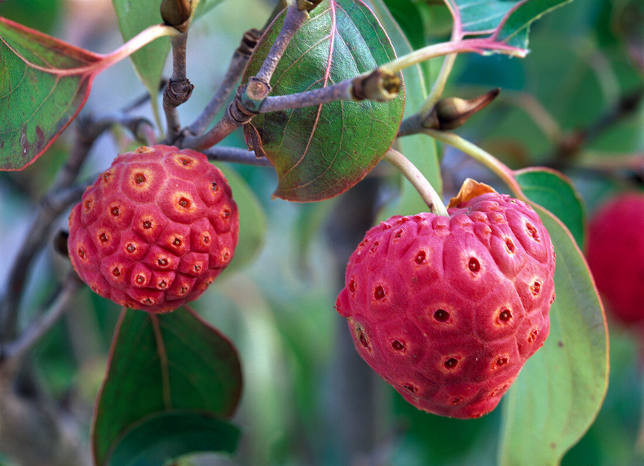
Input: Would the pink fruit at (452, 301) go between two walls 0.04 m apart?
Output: yes
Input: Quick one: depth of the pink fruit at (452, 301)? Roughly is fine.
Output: That's 9 cm.
